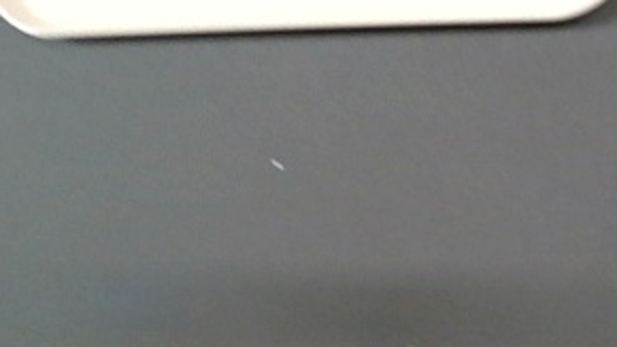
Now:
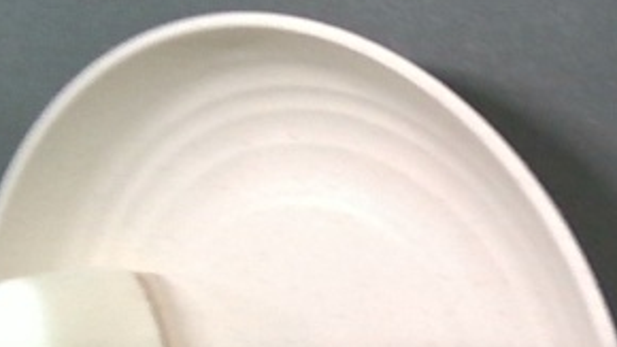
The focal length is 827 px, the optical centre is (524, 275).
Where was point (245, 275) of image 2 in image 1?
out of view
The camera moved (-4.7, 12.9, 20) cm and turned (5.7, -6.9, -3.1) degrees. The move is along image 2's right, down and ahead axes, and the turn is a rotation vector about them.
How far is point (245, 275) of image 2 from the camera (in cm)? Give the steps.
Match in image 1: out of view, so can't triangulate
Estimated depth: about 21.6 cm
